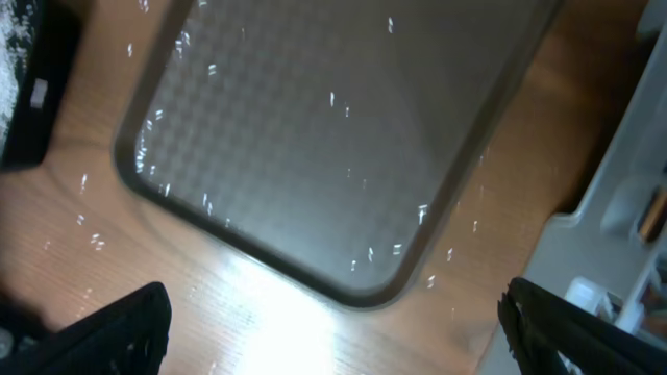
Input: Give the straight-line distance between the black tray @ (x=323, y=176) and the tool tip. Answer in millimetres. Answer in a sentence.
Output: Right now, the black tray @ (x=323, y=176) is 207 millimetres from the gripper tips.
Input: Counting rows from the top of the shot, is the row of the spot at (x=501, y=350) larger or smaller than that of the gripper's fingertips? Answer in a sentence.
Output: The row number is larger for the spot at (x=501, y=350).
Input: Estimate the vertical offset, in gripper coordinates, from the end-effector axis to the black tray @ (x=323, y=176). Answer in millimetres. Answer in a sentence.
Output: The gripper's vertical error to the black tray @ (x=323, y=176), expressed in its own frame, is 45 millimetres down.
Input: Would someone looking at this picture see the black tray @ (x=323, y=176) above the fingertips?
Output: Yes.
